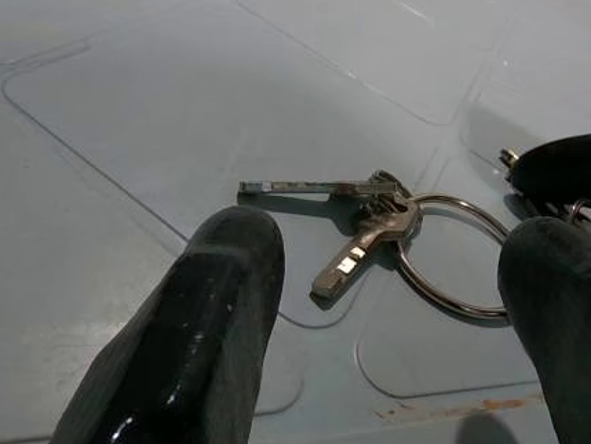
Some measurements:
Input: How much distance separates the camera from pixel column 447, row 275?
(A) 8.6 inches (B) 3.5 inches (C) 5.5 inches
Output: (C) 5.5 inches
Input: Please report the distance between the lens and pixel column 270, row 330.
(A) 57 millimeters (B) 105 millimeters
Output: (B) 105 millimeters
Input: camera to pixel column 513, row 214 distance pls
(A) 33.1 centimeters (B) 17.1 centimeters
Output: (B) 17.1 centimeters
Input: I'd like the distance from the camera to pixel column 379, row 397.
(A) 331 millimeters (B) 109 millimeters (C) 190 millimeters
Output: (B) 109 millimeters
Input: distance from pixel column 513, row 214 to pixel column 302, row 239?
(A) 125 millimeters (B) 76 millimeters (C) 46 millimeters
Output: (B) 76 millimeters
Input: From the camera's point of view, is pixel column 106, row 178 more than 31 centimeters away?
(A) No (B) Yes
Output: (A) No
